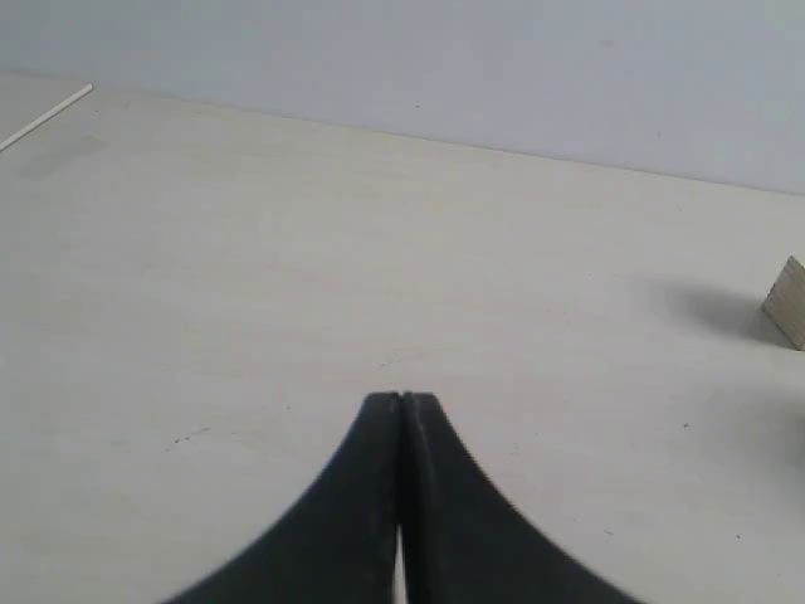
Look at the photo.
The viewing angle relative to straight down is 52 degrees.
